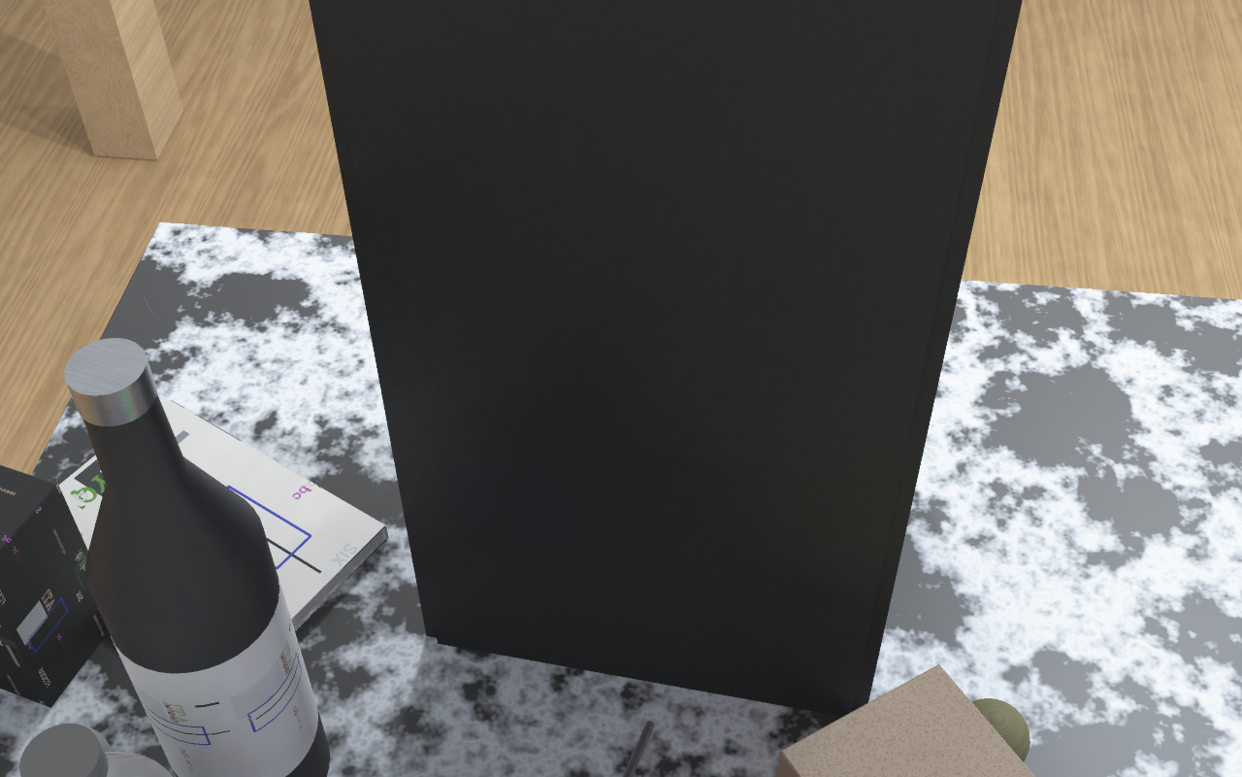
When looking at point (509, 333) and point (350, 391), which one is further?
point (350, 391)

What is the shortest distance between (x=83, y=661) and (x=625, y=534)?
325 millimetres

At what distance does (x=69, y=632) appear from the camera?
2.586ft

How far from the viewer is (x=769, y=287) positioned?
574 mm

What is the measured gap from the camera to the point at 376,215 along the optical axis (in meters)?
0.590

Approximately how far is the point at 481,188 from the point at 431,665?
33.6 cm

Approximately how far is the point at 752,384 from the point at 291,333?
0.466m

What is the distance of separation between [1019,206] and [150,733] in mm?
1794

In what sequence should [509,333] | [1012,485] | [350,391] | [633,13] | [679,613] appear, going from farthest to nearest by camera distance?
[350,391] > [1012,485] > [679,613] > [509,333] > [633,13]

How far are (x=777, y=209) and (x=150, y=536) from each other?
11.06 inches

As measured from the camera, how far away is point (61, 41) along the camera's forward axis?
221.8cm

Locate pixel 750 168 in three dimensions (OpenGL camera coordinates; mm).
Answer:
(47, 80, -534)

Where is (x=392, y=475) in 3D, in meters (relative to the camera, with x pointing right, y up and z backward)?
(-0.141, -0.053, -0.902)

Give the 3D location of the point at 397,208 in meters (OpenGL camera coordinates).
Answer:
(-0.089, 0.072, -0.585)

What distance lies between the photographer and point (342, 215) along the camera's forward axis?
2276mm

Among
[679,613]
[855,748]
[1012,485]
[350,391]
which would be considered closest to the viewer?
[855,748]

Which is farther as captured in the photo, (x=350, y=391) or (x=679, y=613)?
(x=350, y=391)

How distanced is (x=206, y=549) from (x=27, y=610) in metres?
0.202

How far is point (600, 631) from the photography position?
77.5 cm

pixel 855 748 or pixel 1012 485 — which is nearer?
pixel 855 748

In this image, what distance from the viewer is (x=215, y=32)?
8.611ft

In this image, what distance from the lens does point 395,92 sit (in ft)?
1.783

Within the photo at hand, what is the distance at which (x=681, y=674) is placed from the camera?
78.8 cm
